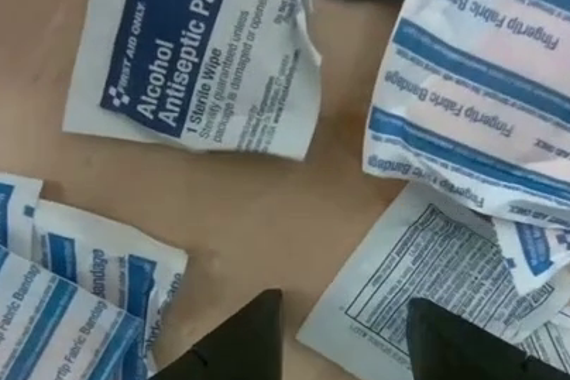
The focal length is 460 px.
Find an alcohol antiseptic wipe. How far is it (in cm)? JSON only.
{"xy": [201, 55], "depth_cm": 9.2}
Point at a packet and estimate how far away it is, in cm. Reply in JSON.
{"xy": [440, 295], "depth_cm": 11.1}
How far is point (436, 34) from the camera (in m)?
0.086
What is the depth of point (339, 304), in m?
0.110
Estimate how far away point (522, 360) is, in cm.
7.3
